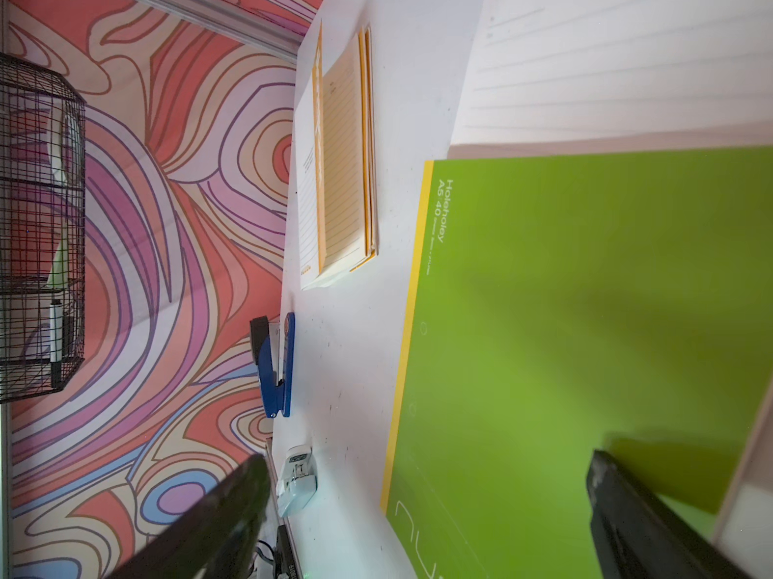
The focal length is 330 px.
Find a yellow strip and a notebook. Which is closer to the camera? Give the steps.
Yellow strip: at (428, 165), depth ~ 20.1 cm
Notebook: at (334, 140), depth ~ 33.3 cm
Comparison: 20.1 < 33.3
Closer: yellow strip
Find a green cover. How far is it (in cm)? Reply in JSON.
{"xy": [615, 277], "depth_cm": 10.5}
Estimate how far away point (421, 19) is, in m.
0.23
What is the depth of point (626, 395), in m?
0.10
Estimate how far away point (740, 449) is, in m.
0.08
